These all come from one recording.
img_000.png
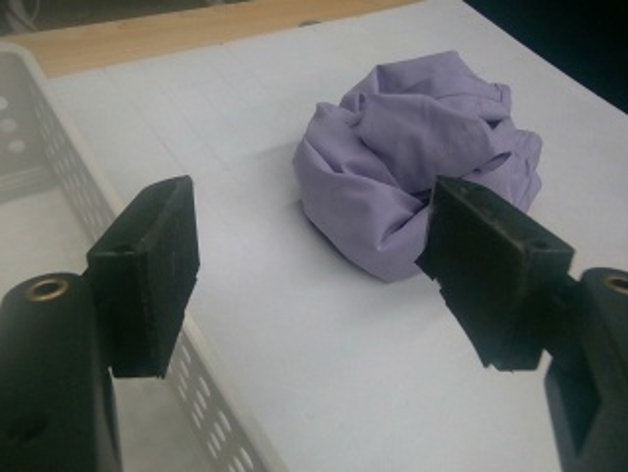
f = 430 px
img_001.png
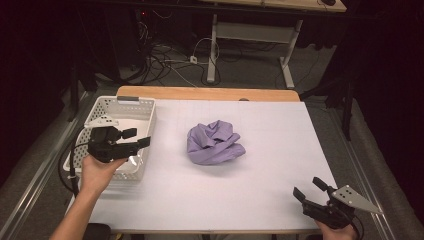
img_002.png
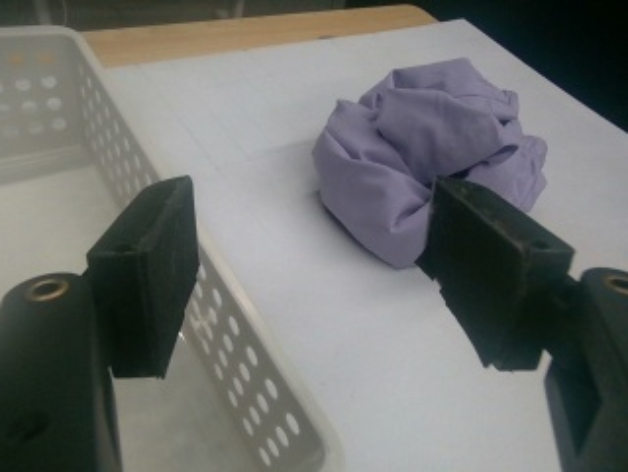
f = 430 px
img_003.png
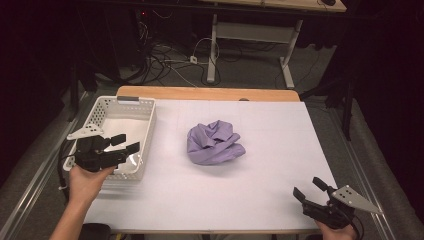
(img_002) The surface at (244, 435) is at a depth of 8 inches.
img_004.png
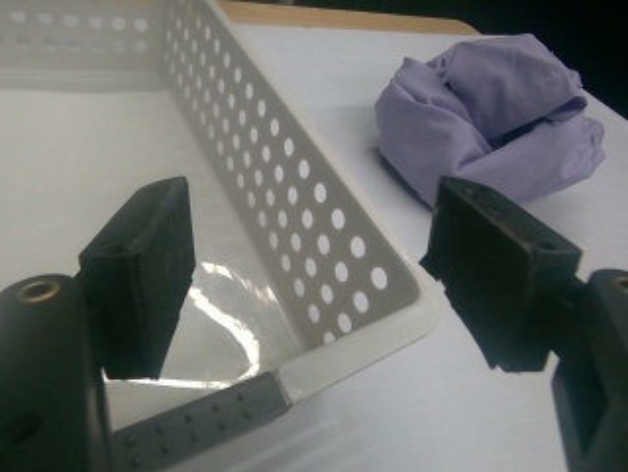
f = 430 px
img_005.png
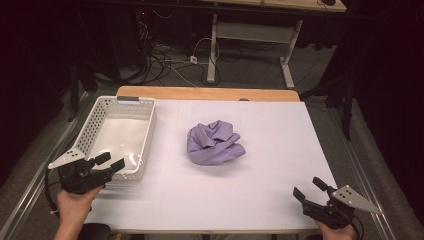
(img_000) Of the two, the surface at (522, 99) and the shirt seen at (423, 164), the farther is the surface at (522, 99).
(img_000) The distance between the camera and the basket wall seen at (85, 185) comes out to 8 inches.
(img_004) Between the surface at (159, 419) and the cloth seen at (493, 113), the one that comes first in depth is the surface at (159, 419).
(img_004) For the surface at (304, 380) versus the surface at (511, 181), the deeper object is the surface at (511, 181).
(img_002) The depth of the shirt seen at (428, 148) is 11 inches.
